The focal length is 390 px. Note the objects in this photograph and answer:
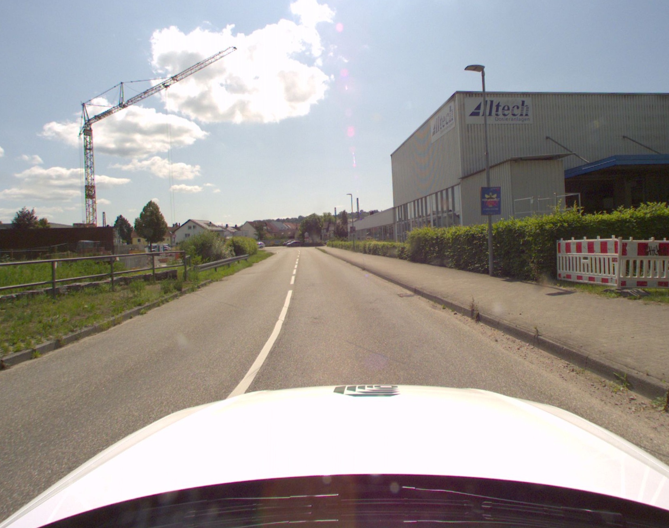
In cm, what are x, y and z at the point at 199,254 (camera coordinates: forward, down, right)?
(2484, -65, -824)

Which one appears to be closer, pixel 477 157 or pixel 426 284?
pixel 426 284

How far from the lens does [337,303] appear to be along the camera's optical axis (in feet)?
30.9

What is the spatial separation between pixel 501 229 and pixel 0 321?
40.6 ft

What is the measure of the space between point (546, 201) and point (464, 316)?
11372 millimetres

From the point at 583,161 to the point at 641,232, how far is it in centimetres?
1514

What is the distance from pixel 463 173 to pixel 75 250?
54933mm

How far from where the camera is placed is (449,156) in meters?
22.5

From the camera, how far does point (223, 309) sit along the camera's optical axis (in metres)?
9.58

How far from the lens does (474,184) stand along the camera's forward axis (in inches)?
764

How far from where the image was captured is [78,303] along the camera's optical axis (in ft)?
31.7

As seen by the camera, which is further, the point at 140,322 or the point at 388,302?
the point at 388,302

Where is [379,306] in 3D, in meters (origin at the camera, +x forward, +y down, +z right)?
(8.94, 0.95, 1.05)

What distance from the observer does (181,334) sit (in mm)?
7199

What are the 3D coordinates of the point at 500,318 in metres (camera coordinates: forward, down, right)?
(6.41, 0.89, 2.77)

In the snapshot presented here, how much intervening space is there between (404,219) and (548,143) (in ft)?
46.6

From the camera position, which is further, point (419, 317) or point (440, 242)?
point (440, 242)

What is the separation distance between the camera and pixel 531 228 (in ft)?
33.6

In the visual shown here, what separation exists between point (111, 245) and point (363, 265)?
162 feet

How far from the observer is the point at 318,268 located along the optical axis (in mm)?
22181

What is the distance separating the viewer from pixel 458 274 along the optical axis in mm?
13252

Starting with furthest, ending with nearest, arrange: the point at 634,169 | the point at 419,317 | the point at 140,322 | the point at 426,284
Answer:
the point at 634,169, the point at 426,284, the point at 140,322, the point at 419,317

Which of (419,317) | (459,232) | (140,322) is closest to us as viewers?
(419,317)
